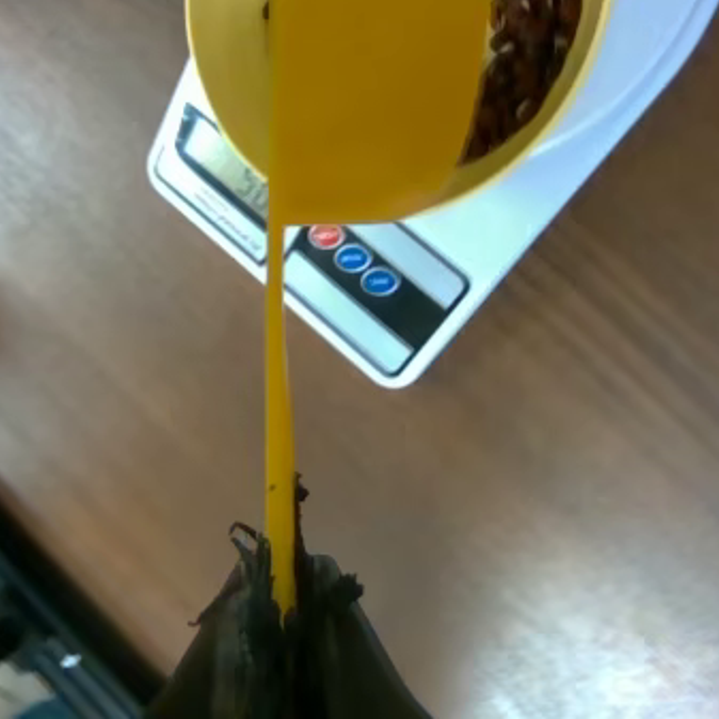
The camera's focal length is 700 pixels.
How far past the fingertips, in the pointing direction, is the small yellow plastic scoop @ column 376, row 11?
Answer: 6.8 cm more.
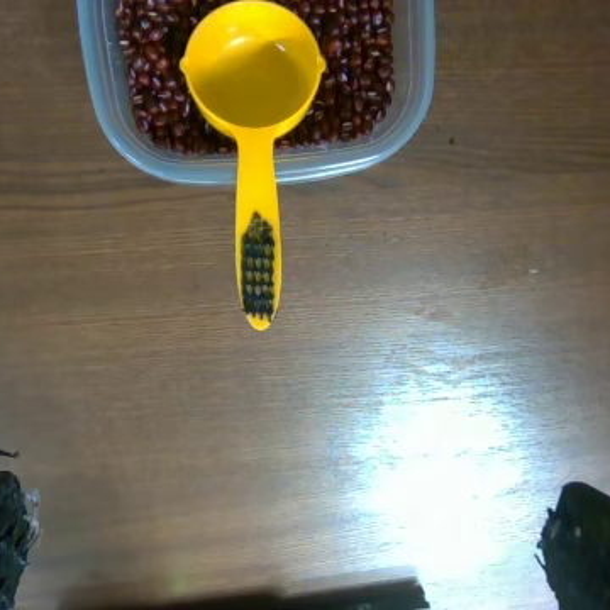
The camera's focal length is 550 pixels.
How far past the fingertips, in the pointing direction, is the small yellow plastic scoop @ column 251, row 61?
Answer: 22.9 cm more.
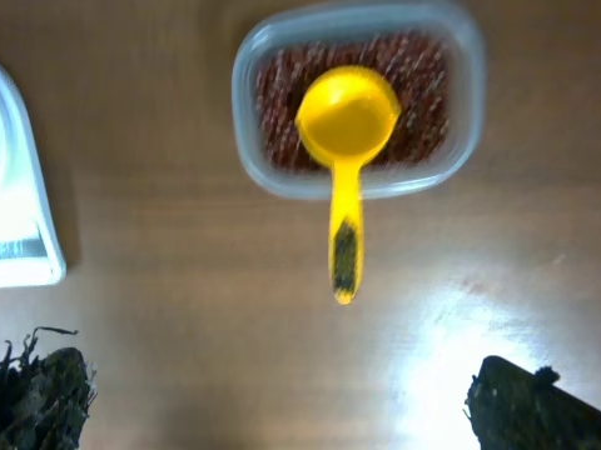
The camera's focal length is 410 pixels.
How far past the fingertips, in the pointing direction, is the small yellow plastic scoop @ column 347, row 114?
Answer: 22.5 cm more.
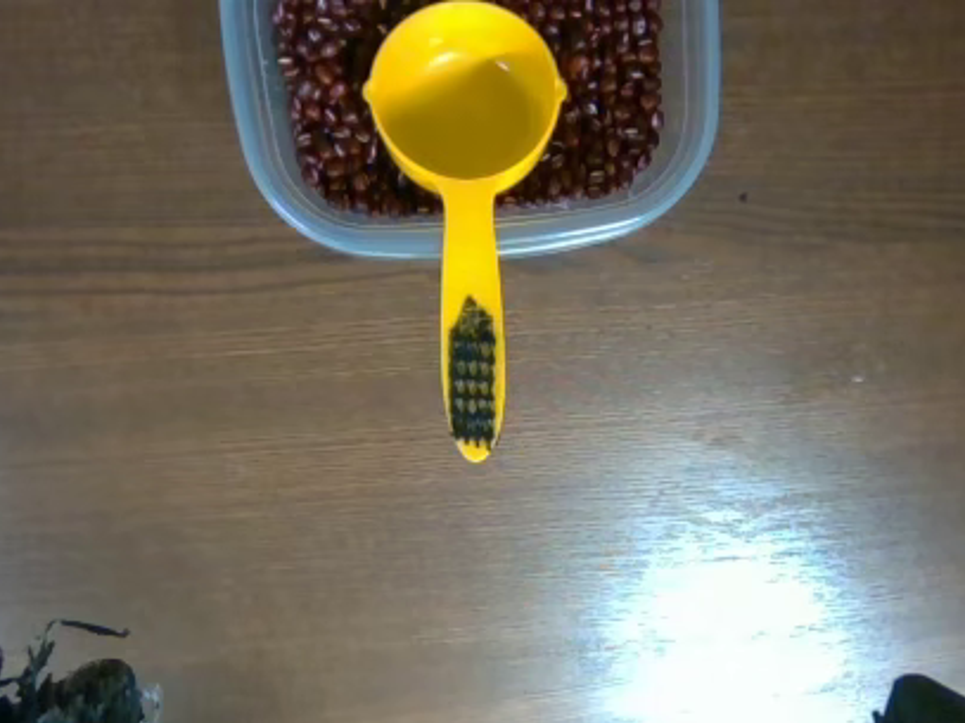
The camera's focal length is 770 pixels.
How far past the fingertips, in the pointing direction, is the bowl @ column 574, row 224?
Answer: 20.2 cm more.
